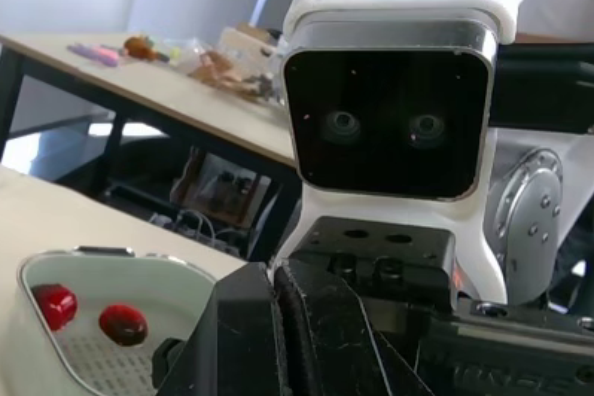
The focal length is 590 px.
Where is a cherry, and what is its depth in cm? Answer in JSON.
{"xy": [57, 301], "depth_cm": 35.8}
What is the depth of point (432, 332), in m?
0.12
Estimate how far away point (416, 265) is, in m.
0.13
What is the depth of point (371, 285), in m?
0.13
